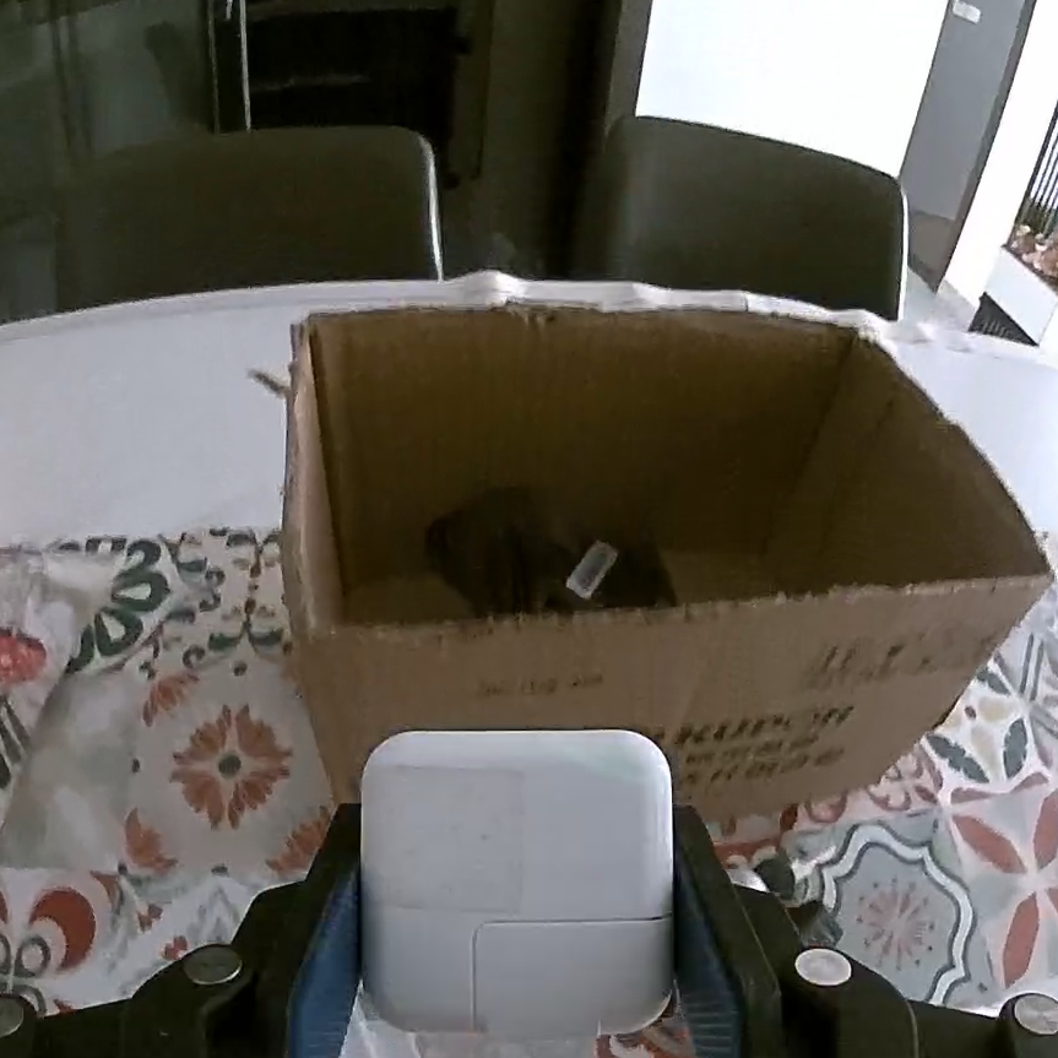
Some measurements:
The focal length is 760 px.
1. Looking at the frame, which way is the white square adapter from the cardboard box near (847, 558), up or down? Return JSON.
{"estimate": "down"}
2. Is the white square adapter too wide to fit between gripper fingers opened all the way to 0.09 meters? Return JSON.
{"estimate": false}
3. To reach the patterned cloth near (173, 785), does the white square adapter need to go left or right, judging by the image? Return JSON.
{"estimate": "left"}
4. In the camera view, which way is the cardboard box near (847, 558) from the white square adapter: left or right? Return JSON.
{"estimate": "right"}
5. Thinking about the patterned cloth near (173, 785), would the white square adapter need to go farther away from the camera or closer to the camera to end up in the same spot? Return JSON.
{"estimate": "farther"}
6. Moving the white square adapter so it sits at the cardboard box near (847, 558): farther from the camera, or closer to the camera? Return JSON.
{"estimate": "farther"}
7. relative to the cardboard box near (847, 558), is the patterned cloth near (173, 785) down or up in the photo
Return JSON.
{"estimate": "down"}
